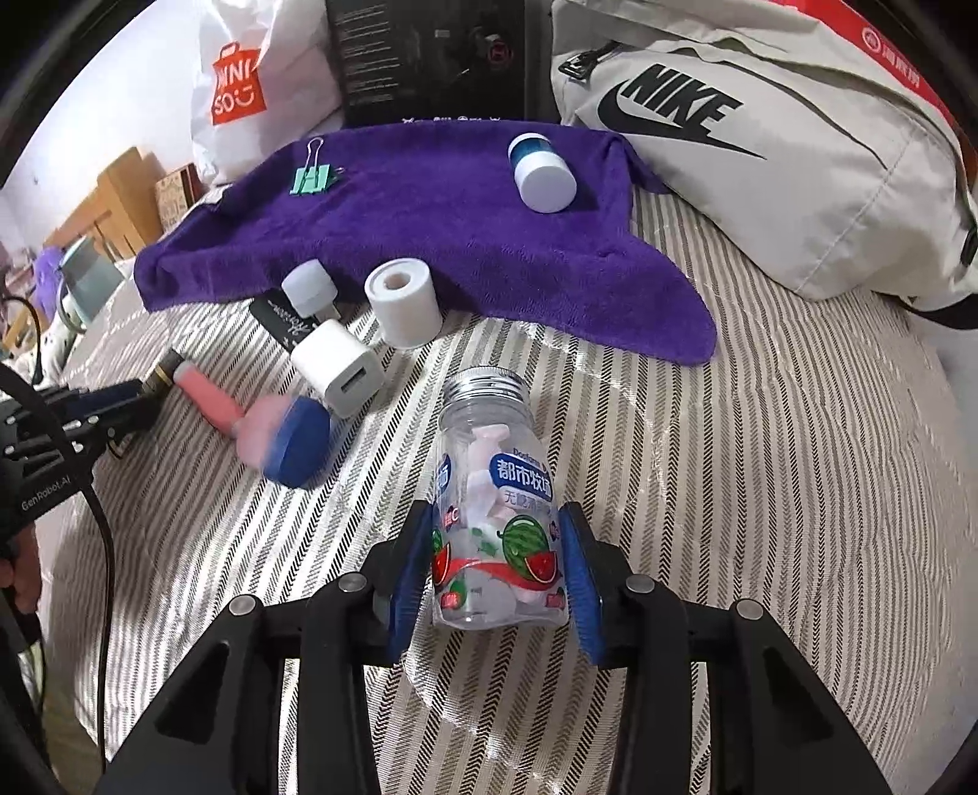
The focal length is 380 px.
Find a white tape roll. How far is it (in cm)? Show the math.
Position in the image: (398, 288)
Endpoints: (374, 311), (435, 295)
Apparent size = sqrt((435 - 374)**2 + (311 - 295)**2) = 63 px
True size ~ 2.6 cm
Distance from the camera = focal length * true size / apparent size = 380 * 2.6 / 63 = 15.7 cm
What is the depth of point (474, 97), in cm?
27.8
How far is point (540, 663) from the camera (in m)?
0.100
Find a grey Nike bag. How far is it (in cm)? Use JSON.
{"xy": [755, 158], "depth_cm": 14.5}
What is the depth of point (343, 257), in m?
0.156
